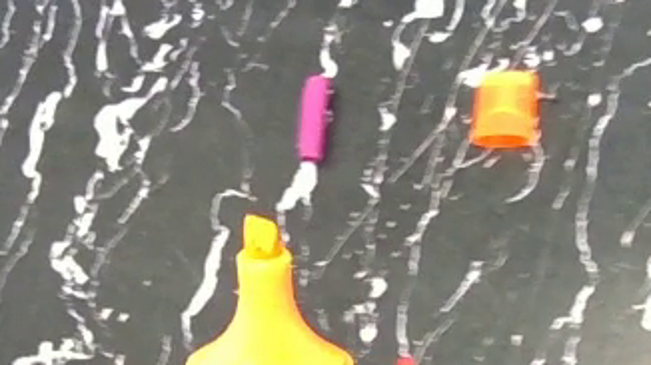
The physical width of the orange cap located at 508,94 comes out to 0.03 m.
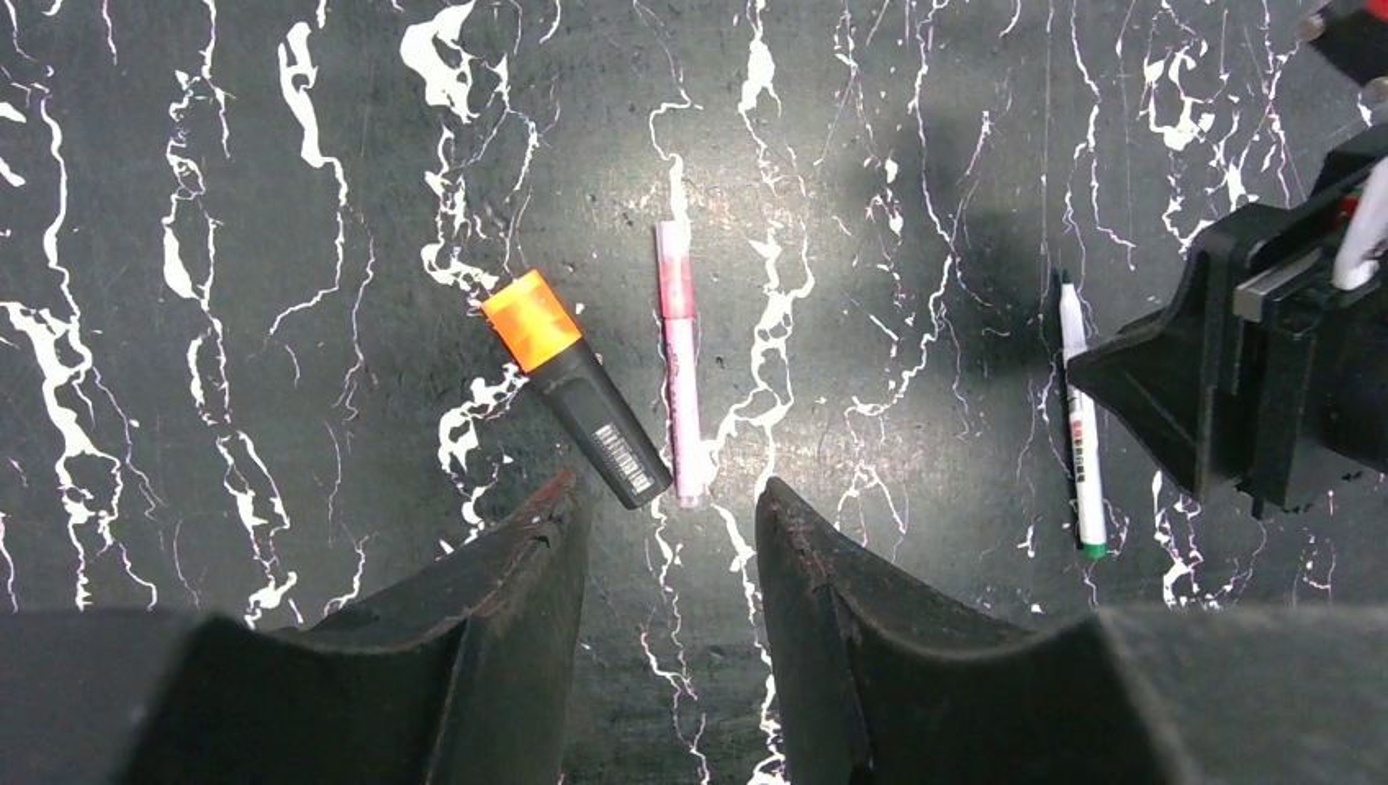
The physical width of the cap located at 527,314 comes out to 0.03 m.
